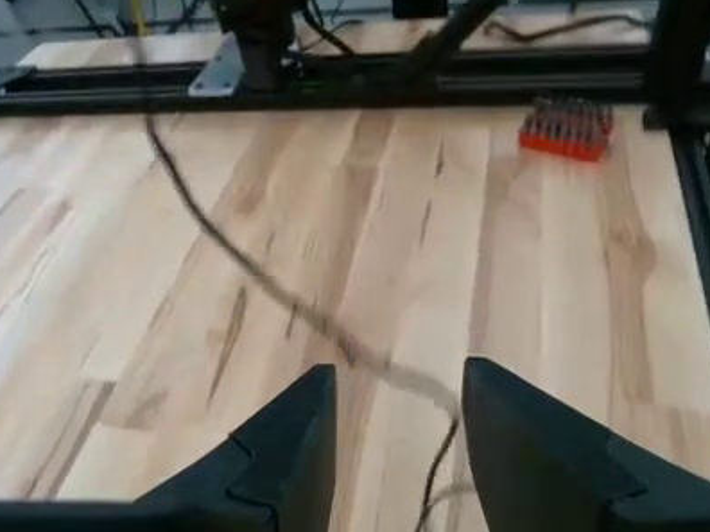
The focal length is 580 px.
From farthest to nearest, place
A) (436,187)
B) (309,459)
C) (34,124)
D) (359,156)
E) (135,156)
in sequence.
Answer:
(34,124) → (135,156) → (359,156) → (436,187) → (309,459)

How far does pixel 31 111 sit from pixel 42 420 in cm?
42.8

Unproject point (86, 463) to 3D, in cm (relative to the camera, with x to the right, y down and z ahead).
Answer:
(-16.0, 11.8, 34.0)

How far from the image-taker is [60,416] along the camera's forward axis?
0.367 meters

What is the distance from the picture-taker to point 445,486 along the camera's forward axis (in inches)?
11.84

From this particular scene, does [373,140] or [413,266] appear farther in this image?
[373,140]

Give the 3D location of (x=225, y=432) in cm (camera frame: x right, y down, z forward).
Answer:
(-7.7, 9.9, 34.2)

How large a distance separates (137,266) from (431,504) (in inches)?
11.47

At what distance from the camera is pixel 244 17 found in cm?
53.2

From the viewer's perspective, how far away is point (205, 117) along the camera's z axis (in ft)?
1.962

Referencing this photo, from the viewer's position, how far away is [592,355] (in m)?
0.343

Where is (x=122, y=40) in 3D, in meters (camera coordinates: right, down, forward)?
(-0.300, -0.291, 0.755)

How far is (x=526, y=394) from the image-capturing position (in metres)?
0.087

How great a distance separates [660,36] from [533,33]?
0.161 metres

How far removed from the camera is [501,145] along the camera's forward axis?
49.5 cm

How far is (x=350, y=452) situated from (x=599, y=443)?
266 mm

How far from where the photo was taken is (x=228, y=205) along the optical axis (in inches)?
19.34

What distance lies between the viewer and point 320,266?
427 mm

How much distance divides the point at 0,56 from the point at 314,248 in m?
3.004

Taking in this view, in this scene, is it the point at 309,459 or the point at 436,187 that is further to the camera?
the point at 436,187

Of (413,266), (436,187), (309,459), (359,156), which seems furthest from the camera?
(359,156)

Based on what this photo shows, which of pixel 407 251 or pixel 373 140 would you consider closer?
pixel 407 251

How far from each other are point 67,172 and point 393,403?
413 mm
